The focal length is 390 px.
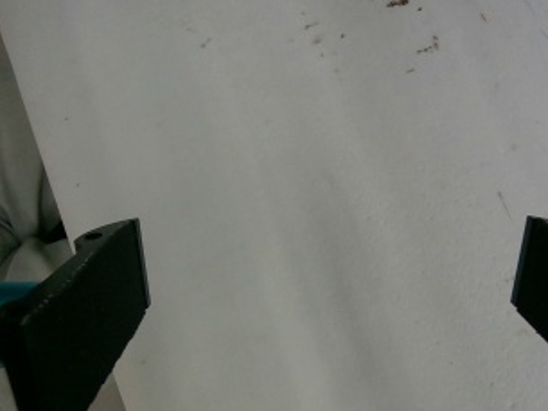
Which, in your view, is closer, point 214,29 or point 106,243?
point 106,243

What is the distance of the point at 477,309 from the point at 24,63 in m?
0.311

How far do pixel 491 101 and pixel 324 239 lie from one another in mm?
120

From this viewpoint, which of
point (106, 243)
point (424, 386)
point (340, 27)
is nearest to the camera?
point (106, 243)

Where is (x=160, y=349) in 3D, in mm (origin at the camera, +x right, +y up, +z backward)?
(-64, -82, -224)

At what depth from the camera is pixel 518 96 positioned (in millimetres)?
209

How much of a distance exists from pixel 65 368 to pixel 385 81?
0.208 meters

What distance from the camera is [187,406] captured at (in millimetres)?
218

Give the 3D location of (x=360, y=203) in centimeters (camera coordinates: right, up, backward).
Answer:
(4.8, 0.1, -21.6)

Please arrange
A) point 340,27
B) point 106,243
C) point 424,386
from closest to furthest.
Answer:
point 106,243
point 424,386
point 340,27

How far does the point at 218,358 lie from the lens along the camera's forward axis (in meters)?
0.218

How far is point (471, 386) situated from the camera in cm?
19.7

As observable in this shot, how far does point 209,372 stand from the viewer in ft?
0.715

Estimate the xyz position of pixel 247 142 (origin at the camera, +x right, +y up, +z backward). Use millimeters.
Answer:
(-15, 37, -229)

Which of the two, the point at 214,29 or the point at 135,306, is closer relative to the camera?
the point at 135,306

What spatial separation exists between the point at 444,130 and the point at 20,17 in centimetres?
27.8

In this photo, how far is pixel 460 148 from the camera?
0.211 metres

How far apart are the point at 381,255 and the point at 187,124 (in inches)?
5.35

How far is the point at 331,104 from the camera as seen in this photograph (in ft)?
0.735

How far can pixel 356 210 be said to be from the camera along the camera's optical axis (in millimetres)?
215

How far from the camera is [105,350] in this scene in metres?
0.080

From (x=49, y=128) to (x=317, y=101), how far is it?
168 mm

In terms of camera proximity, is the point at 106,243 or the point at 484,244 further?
the point at 484,244
